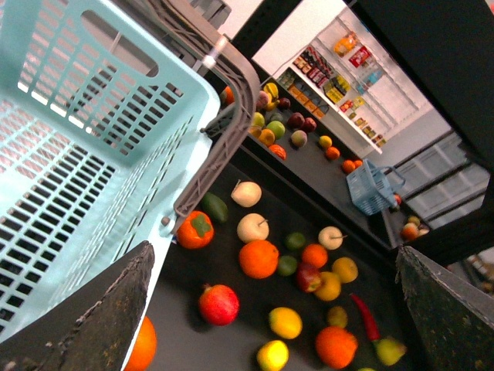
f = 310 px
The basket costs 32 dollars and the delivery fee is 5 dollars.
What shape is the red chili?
Long, thin and tapered
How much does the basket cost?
The basket costs 32 dollars.
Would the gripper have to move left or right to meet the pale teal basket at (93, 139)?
left
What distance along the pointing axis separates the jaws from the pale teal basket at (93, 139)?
about 35.1cm
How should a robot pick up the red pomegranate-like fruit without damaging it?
Grip it gently around its sides with light, even pressure so the skin isn't bruised.
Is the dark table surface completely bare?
No, it isn't
